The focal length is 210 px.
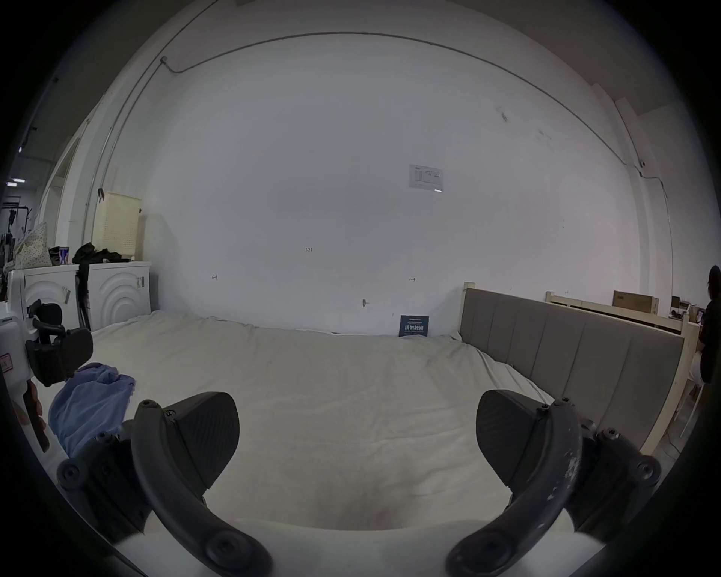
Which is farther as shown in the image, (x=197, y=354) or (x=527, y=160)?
(x=527, y=160)

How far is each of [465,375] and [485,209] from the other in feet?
3.588

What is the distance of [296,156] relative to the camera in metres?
1.135

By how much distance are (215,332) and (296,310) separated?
0.486 m

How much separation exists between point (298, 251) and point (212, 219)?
0.672 meters

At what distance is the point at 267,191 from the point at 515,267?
1727 millimetres

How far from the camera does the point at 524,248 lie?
124.0cm

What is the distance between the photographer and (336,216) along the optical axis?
118.3 cm

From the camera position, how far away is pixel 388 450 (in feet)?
1.187

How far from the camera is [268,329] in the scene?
3.566ft

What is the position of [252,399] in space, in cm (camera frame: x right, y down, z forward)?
(-29.1, 29.7, 47.9)

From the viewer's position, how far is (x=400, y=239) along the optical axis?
1207 millimetres

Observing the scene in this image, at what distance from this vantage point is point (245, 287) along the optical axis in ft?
3.931

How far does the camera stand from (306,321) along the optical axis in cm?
122.6

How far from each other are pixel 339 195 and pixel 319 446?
119.3 cm

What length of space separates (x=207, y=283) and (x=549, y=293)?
8.224 ft

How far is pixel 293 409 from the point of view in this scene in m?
0.473

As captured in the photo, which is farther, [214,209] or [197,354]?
[214,209]

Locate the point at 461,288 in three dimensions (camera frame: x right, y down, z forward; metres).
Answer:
(0.634, -0.005, 1.242)

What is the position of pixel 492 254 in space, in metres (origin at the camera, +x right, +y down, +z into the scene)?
(0.874, -0.232, 1.234)

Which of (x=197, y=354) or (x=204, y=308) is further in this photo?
(x=204, y=308)
